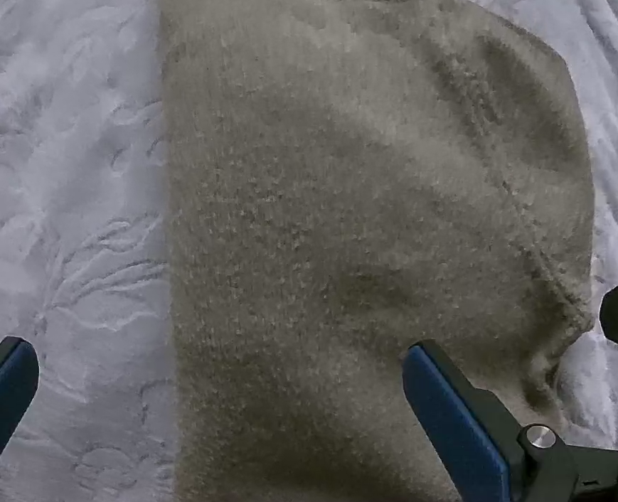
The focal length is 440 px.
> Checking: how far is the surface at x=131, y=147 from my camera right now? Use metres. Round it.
0.19 m, roughly.
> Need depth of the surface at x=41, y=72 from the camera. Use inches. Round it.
That's 7 in.
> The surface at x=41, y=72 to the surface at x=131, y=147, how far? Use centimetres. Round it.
Looks like 7 cm.
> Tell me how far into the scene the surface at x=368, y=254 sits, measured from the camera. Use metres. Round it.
0.17 m.
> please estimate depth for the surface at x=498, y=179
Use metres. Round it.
I'd estimate 0.19 m.
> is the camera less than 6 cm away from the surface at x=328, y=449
No
